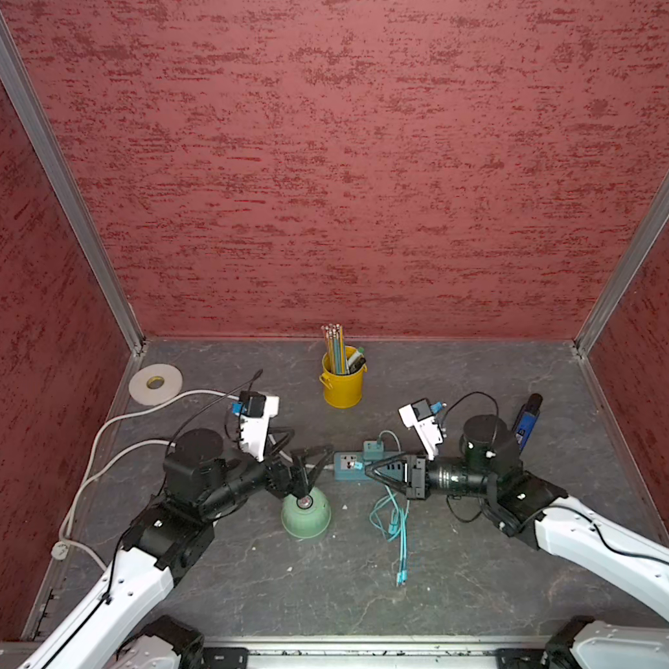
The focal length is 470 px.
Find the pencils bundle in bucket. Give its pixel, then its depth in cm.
(336, 366), 104.2 cm
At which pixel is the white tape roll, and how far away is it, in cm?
(145, 388), 112.0 cm
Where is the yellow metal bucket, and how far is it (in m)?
(343, 391), 1.061 m
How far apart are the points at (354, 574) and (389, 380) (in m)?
0.47
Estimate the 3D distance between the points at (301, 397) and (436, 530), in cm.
43.0
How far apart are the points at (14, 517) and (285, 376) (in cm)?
60.5
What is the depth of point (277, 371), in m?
1.17
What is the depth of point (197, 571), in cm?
85.6
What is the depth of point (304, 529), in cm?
82.0
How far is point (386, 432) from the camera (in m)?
0.89
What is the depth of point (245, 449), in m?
0.69
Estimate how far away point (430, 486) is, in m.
0.68
